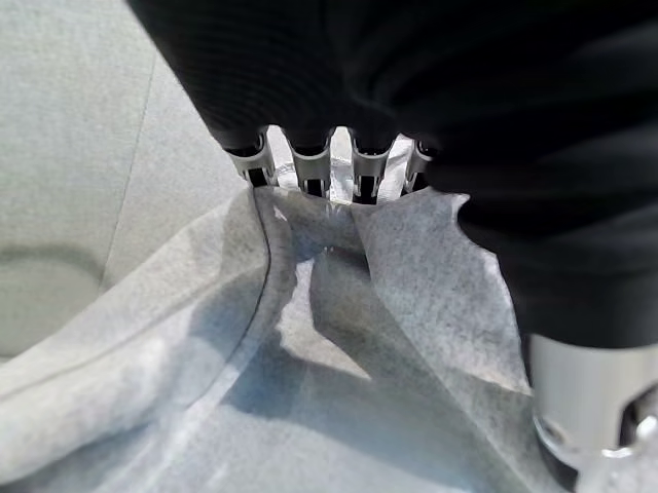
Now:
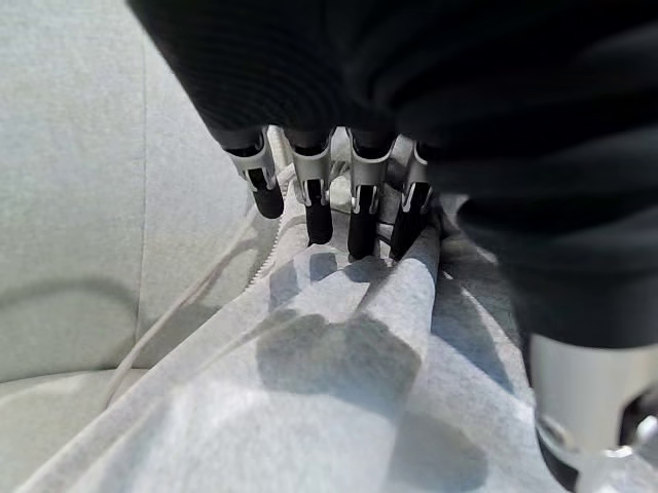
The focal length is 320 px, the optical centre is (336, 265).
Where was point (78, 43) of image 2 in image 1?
[88, 40]
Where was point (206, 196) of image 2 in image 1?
[188, 211]
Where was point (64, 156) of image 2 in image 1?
[47, 144]
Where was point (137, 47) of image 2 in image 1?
[148, 56]
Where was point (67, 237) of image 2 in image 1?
[31, 224]
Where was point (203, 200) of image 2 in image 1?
[184, 214]
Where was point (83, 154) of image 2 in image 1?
[68, 146]
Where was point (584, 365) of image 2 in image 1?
on the gripper
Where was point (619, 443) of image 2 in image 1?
on the gripper
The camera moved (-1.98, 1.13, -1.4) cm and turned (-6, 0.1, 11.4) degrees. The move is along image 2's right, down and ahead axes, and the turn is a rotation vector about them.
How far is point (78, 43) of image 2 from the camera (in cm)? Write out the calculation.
Match in image 1: (88, 40)
Lens distortion: small
Without the rotation = (88, 40) rotated by (6, -0.1, -11.4) degrees = (22, 46)
Shift in x = 22 - 78 = -56 px
Pixels from centre = 22 - 336 = -314 px
Depth = (focal length × move right - pixels from centre × move ahead) / shift = (320 × (-1.98) - (-314) × (-1.4)) / (-56) = (-633.6 - 439.6) / (-56) = -1073.2 / (-56) = 19.2 cm
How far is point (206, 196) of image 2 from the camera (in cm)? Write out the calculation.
Match in image 1: (188, 211)
Lens distortion: small
Without the rotation = (188, 211) rotated by (6, -0.1, -11.4) degrees = (173, 207)
Shift in x = 173 - 206 = -33 px
Pixels from centre = 173 - 336 = -163 px
Depth = (focal length × move right - pixels from centre × move ahead) / shift = (320 × (-1.98) - (-163) × (-1.4)) / (-33) = (-633.6 - 228.2) / (-33) = -861.8 / (-33) = 26.1 cm
